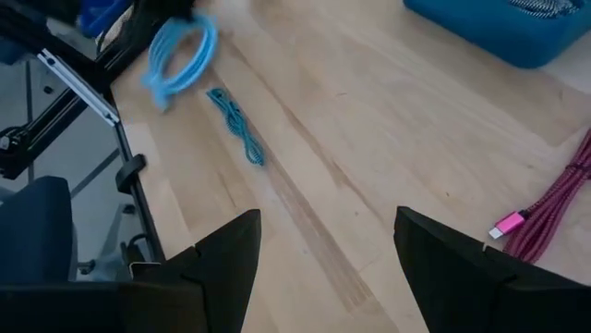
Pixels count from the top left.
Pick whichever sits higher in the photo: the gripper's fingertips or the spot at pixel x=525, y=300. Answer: The gripper's fingertips are higher in the photo.
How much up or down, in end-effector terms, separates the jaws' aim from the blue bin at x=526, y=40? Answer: That's 68 mm up, gripper frame.
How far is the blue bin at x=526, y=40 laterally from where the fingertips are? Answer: 171 mm right, roughly.
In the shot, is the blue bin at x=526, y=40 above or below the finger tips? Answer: The blue bin at x=526, y=40 appears above the finger tips in the shot.
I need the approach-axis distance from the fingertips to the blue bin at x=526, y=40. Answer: Close to 160 mm.
